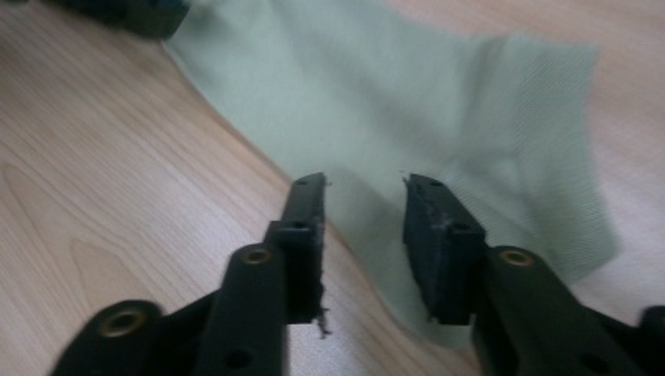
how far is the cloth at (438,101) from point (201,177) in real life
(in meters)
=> 0.101m.
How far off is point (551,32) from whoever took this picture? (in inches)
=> 5.1in.
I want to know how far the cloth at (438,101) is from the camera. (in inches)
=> 5.1in.
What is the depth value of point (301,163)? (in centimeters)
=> 13.4cm.
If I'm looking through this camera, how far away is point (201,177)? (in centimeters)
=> 14.3cm.
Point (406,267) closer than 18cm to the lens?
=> Yes.
